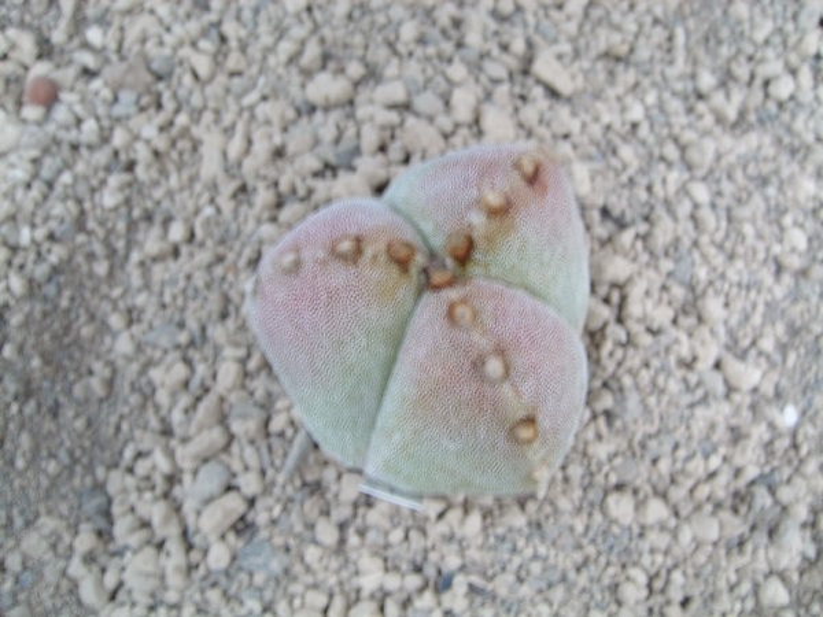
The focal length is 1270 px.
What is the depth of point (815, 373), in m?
0.180
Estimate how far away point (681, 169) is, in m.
0.183
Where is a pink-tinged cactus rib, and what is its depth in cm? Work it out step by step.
Position in the image: (338, 317)
Edges: (324, 449), (354, 199)
Size in pixels = sqrt((354 - 324)^2 + (449 - 199)^2) = 252 px
Real size ≈ 2.7 cm
Depth = focal length * real size / size in pixels = 1270 * 2.7 / 252 = 13.6 cm
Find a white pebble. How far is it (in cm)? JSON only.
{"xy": [202, 447], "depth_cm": 16.8}
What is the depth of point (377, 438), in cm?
13.8
